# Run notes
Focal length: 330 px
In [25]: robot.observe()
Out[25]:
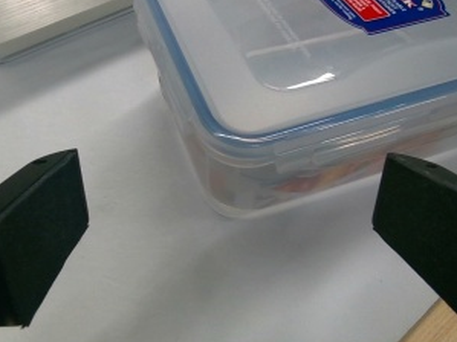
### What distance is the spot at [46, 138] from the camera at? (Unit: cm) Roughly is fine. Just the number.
18

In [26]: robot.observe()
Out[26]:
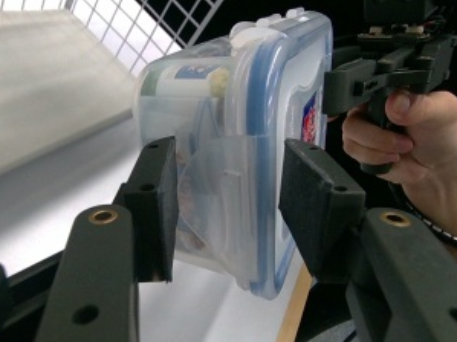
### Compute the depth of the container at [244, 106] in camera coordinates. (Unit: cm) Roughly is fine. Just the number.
10

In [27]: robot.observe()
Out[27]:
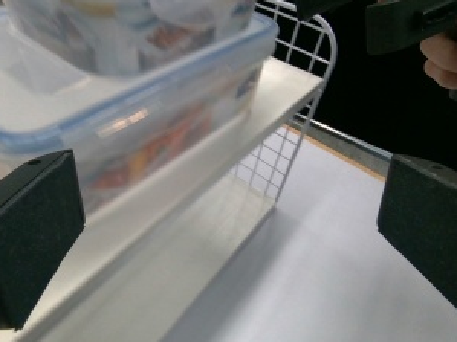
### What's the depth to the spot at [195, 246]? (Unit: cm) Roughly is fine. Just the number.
39

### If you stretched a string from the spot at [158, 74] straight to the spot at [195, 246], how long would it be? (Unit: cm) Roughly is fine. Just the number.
26

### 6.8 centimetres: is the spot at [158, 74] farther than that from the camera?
Yes

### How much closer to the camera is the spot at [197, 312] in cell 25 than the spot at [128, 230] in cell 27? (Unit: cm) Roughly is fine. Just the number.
3

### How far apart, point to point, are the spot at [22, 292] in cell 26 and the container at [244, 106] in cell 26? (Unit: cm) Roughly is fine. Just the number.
8

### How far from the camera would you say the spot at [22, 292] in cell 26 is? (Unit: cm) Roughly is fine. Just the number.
6

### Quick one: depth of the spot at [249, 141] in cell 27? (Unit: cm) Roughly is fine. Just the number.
24

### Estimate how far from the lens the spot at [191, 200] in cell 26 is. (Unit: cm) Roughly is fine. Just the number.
13

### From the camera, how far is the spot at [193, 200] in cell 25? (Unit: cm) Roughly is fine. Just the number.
17

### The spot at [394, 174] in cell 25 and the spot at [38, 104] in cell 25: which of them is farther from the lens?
spot at [38, 104] in cell 25

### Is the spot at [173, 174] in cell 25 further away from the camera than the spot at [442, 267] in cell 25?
Yes

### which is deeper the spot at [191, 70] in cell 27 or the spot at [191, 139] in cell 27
spot at [191, 139] in cell 27

